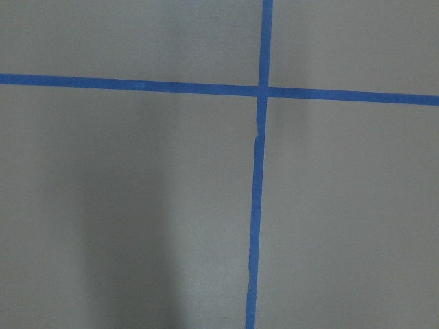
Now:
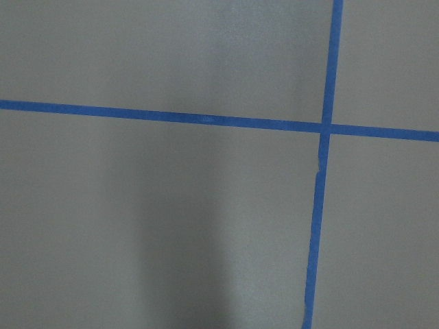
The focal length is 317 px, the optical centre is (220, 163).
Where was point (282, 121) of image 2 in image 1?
[219, 86]
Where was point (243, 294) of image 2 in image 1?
[187, 265]
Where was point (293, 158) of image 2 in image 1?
[231, 123]
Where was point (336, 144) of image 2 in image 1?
[273, 107]
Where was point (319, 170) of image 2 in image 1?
[257, 134]
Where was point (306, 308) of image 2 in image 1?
[251, 273]
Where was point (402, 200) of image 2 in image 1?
[339, 161]
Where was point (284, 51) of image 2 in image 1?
[217, 13]
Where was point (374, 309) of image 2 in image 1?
[316, 270]
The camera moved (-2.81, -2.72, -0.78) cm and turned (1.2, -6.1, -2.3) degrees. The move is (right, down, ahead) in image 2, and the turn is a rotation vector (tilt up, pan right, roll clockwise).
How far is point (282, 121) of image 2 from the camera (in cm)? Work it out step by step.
Same point in image 1: (219, 86)
Lens distortion: small
Without the rotation = (219, 86) rotated by (-1.2, 6.1, 2.3) degrees = (256, 93)
Shift in y = 93 - 121 = -28 px
Pixels from centre = 93 - 163 = -70 px
Depth = (focal length * move down - pixels from centre * move ahead) / shift = (317 * (-2.72) - (-70) * (-0.78)) / (-28) = (-862.24 - 54.6) / (-28) = -916.84 / (-28) = 32.7 cm
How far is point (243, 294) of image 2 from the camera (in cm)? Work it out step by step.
Same point in image 1: (187, 265)
Lens distortion: small
Without the rotation = (187, 265) rotated by (-1.2, 6.1, 2.3) degrees = (217, 271)
Shift in x = 217 - 243 = -26 px
Pixels from centre = 217 - 220 = -3 px
Depth = (focal length * move right - pixels from centre * move ahead) / shift = (317 * (-2.81) - (-3) * (-0.78)) / (-26) = (-890.77 - 2.34) / (-26) = -893.11 / (-26) = 34.4 cm
